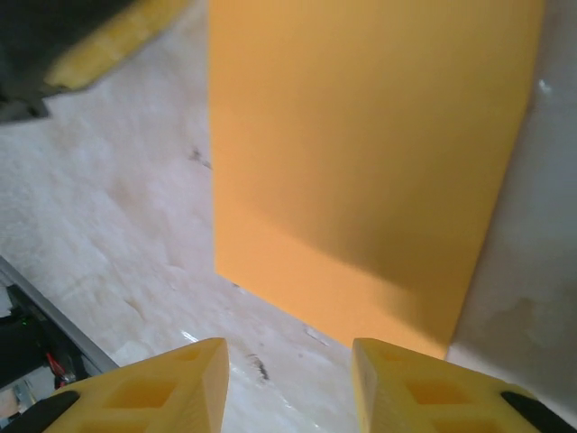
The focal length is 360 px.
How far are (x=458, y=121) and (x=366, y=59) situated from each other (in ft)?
0.088

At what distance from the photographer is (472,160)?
0.079 meters

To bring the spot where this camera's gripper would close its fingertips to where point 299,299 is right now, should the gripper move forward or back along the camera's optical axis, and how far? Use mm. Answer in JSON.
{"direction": "forward", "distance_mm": 34}

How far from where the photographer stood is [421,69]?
8.0cm

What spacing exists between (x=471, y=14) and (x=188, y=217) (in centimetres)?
12.4

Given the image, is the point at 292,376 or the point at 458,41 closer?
the point at 458,41

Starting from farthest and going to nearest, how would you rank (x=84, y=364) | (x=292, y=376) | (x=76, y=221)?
(x=84, y=364) → (x=76, y=221) → (x=292, y=376)

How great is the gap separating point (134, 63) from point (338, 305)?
0.127 m

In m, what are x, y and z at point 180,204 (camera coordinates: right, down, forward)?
(-0.048, -0.007, 0.157)

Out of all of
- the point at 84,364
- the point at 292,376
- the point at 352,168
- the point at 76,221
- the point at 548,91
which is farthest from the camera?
the point at 84,364

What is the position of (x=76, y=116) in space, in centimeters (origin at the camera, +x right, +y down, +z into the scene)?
(-11.9, -5.8, 19.6)

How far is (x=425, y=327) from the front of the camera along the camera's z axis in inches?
3.92

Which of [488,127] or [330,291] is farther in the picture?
[330,291]

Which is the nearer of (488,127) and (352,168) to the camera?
(488,127)

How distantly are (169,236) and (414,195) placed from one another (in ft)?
0.405

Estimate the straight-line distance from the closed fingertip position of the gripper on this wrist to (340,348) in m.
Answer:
0.036

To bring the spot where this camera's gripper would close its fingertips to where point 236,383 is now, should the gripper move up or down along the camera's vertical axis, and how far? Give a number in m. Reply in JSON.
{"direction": "down", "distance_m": 0.046}

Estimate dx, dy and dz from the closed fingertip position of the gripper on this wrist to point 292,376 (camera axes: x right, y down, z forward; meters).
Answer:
(0.001, 0.029, 0.052)

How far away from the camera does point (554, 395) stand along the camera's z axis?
0.273ft

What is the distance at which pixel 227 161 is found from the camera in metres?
0.129

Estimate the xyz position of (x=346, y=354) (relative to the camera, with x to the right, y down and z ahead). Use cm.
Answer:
(2.0, 4.6, 12.2)

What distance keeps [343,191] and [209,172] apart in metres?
0.059

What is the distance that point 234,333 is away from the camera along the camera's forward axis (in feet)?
0.532

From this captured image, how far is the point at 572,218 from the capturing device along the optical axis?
7.1 centimetres

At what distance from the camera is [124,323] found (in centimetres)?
25.0

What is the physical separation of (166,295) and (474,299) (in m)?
0.157

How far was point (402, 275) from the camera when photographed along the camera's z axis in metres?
0.099
